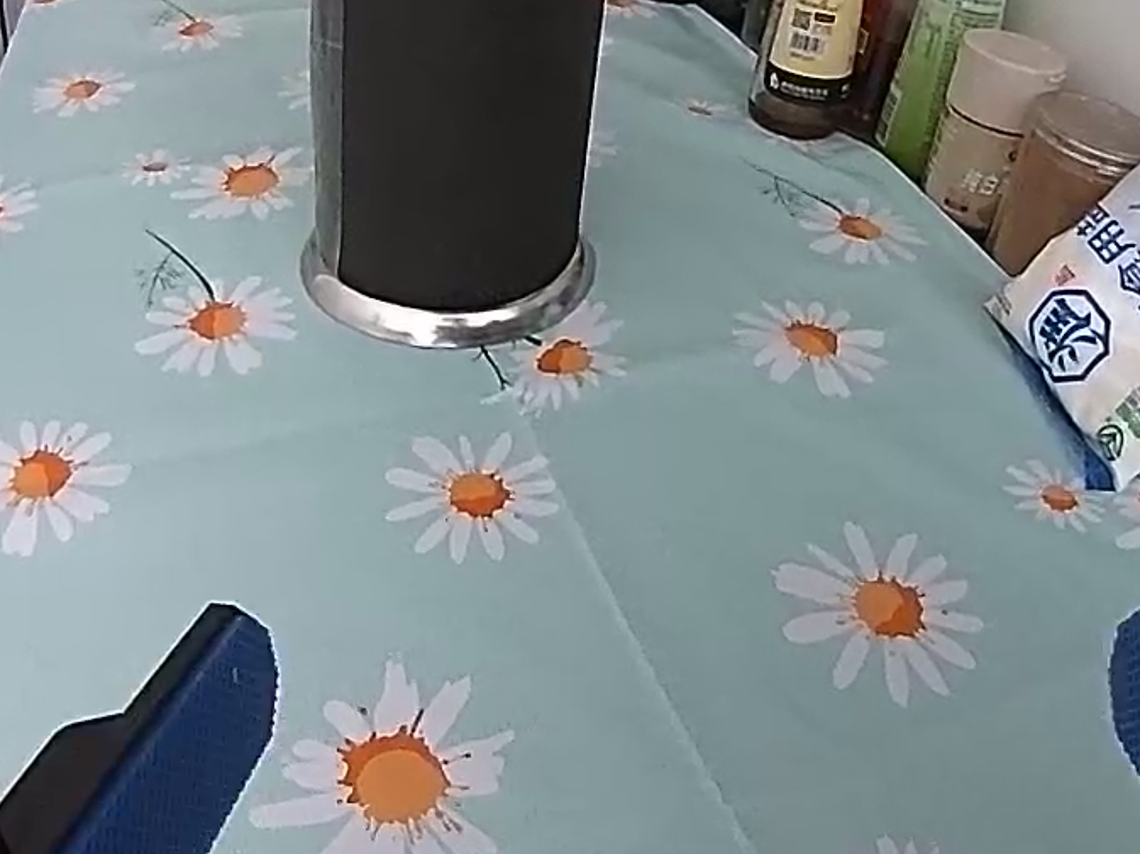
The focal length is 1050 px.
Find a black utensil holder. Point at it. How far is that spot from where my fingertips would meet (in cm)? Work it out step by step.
Where the fingertips would meet: at (701, 597), depth ≈ 13.1 cm
Black utensil holder: at (458, 112), depth ≈ 33.4 cm
Ahead = object depth − fingertip depth = 33.4 − 13.1 = 20.3 cm
Right of the fingertips ≈ -8.0 cm
Down from the fingertips ≈ -10.5 cm
Straight-line distance = √(ahead² + right² + down²) = √(20.3² + (-8.0)² + (-10.5)²) = 24.2 cm
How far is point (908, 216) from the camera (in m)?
0.508
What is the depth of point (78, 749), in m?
0.075
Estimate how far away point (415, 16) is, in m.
0.312
